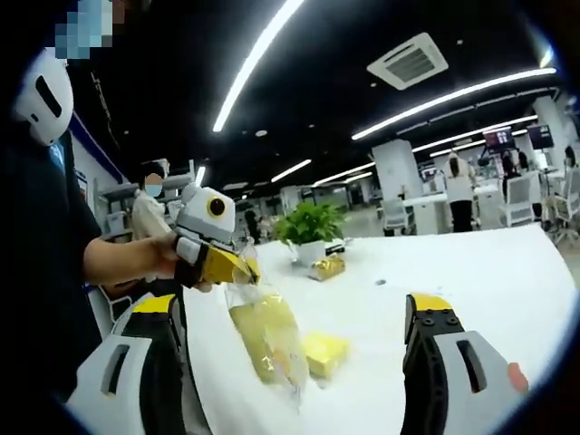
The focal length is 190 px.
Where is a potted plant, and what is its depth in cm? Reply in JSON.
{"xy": [311, 226], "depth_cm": 89.5}
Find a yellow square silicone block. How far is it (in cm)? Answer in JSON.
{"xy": [324, 351], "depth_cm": 27.5}
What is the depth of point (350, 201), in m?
5.471
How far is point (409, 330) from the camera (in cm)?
7.3
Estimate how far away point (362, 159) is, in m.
5.455
